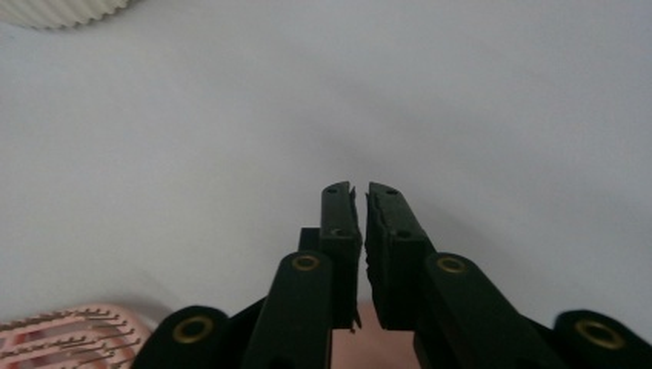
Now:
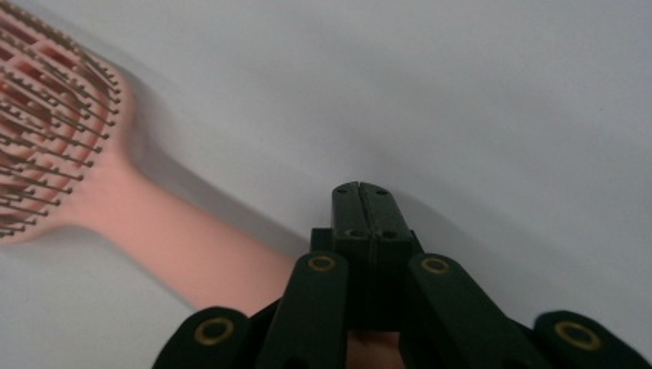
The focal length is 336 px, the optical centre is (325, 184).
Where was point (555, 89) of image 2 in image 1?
out of view
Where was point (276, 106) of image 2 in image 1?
out of view
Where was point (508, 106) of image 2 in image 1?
out of view
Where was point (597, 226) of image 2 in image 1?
out of view
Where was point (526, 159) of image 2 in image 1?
out of view
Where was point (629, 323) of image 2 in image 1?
out of view
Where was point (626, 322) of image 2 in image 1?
out of view
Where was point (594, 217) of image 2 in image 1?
out of view
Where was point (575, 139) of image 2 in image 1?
out of view
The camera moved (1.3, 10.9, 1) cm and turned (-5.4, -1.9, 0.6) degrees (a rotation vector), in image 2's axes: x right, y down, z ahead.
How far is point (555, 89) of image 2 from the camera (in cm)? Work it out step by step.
In image 1: out of view, so can't triangulate
Depth ≈ 12.5 cm
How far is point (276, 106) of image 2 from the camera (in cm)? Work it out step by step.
In image 1: out of view, so can't triangulate
Depth ≈ 12.6 cm
